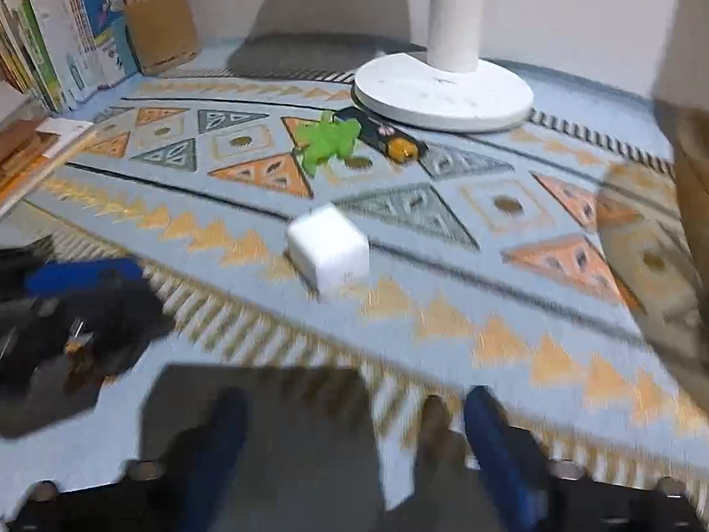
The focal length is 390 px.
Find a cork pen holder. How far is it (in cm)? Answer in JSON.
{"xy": [160, 26], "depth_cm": 38.4}
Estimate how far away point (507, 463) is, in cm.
7.4
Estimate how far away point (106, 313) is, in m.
0.123
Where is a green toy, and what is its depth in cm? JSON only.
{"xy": [326, 142], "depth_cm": 23.7}
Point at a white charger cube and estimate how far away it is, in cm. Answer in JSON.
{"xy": [329, 252], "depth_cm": 16.2}
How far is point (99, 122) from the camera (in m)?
0.354
